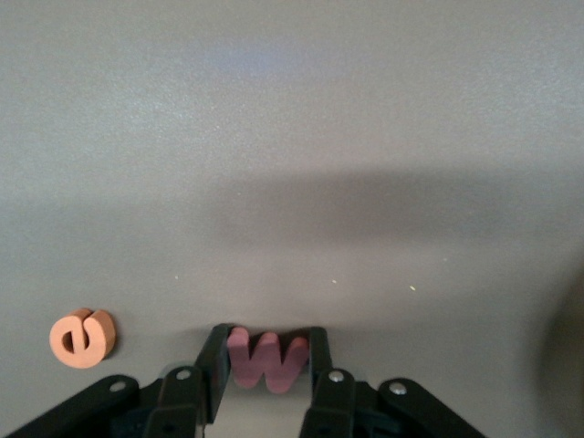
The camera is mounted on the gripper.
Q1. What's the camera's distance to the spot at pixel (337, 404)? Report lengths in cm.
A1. 10.1 centimeters

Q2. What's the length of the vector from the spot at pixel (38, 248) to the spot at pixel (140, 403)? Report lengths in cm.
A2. 9.2 centimeters

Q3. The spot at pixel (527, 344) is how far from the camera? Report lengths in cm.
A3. 15.3 centimeters

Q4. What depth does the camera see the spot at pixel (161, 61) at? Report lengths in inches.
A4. 5.6 inches

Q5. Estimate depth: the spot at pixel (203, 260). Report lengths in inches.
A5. 6.0 inches

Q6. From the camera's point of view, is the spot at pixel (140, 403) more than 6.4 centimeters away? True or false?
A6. true

